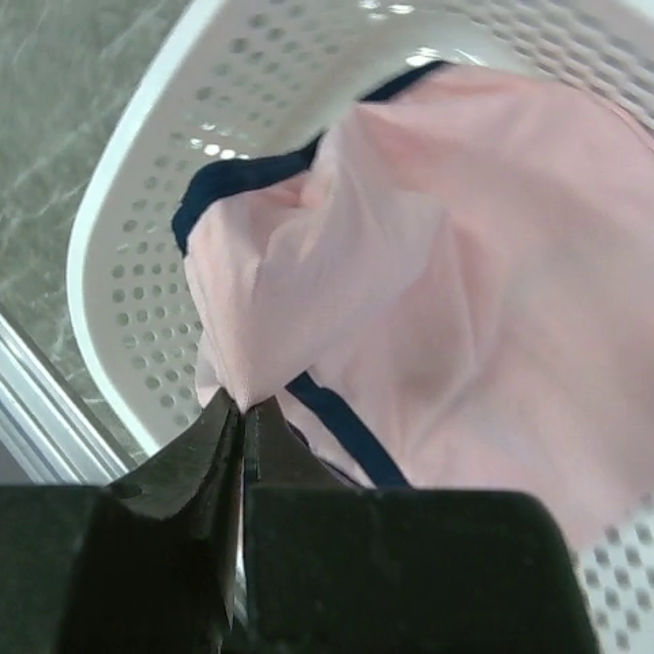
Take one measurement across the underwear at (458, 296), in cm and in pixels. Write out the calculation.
True span: about 18.3 cm
Edges: (401, 471), (530, 79)
Span in the image = sqrt((530 - 401)^2 + (471 - 79)^2) = 413 px
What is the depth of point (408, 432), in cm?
25.8
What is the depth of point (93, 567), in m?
0.033
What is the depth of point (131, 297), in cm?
26.9
